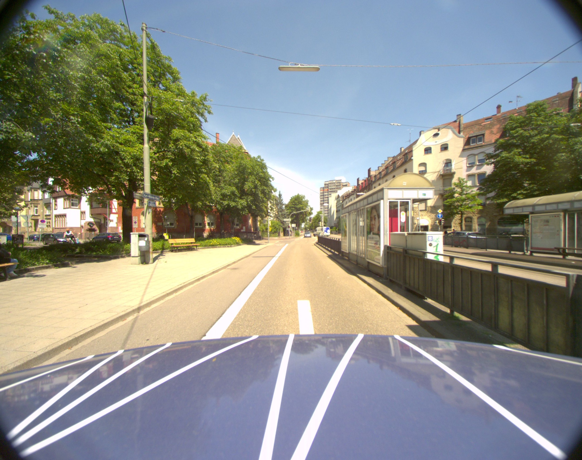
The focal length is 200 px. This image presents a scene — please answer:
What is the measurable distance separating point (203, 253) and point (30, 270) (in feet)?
24.3

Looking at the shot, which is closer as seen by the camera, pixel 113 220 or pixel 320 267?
pixel 320 267

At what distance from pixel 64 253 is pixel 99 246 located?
6.93 ft

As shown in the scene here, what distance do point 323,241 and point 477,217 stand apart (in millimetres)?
31227

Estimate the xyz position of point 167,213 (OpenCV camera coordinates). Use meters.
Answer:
(-19.39, -2.95, 31.88)

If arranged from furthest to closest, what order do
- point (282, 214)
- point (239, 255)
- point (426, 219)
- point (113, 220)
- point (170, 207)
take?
point (282, 214) > point (113, 220) > point (426, 219) > point (170, 207) > point (239, 255)

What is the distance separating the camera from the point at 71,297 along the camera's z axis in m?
4.85

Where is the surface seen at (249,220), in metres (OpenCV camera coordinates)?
(-8.54, -2.40, 40.65)

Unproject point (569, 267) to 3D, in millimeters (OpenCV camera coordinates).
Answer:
(10506, 1334, 7751)

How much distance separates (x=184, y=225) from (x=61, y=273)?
92.7ft

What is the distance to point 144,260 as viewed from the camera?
8543 mm

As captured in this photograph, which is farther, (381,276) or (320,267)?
(320,267)

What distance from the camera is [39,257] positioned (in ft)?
25.6

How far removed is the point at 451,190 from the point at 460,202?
2.98 metres

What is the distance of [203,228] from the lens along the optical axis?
35.6 m

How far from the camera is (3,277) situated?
540cm

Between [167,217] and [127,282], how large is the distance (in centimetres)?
2634

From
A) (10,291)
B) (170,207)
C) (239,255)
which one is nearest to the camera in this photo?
(10,291)

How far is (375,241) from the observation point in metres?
6.08

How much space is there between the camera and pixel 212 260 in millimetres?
11110

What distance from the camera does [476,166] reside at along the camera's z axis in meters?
33.6

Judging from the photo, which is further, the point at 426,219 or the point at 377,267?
the point at 426,219

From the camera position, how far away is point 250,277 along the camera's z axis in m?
7.49
